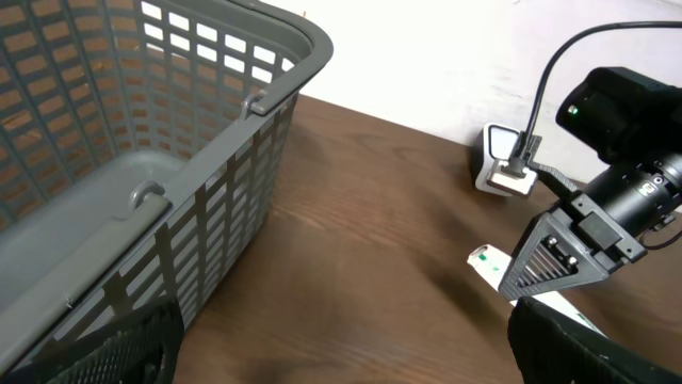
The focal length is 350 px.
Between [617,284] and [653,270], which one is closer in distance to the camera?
[617,284]

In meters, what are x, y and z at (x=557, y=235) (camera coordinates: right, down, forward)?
(0.172, 0.035, 0.275)

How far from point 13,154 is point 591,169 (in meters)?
0.956

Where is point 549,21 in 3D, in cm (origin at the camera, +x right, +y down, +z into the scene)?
(34.9, -28.8, 58.0)

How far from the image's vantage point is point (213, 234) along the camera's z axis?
0.927ft

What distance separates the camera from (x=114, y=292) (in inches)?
7.04

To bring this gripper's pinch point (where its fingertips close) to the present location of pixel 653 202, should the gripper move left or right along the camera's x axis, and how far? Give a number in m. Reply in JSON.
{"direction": "right", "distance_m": 0.242}

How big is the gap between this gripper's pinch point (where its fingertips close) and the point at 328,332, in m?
0.346

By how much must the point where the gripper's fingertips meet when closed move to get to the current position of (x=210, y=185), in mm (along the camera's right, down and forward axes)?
(-88, -38, 137)

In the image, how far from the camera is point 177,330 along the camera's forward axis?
9.9 centimetres

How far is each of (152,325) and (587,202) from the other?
303 millimetres

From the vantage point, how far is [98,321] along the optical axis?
179 millimetres

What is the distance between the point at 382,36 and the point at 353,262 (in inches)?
17.03

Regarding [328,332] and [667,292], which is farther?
[667,292]

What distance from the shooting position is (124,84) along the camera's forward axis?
43.2 cm

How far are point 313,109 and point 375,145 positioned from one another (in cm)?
15.6

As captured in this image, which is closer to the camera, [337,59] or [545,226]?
[545,226]

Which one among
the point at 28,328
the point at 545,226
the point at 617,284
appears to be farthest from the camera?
the point at 617,284

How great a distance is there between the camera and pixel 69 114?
393mm

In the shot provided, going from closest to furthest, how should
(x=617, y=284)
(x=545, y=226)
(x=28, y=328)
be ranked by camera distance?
(x=28, y=328)
(x=545, y=226)
(x=617, y=284)

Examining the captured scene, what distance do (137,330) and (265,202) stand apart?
332mm

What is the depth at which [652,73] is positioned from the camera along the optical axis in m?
0.600

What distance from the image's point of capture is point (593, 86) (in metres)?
0.311

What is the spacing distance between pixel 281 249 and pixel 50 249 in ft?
0.860

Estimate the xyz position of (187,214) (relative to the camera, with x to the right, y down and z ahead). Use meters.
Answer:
(-0.098, 0.014, 0.215)

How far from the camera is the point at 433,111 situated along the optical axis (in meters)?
0.731

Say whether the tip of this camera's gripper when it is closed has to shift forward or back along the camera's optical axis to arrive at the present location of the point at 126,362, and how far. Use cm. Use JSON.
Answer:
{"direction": "back", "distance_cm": 2.0}
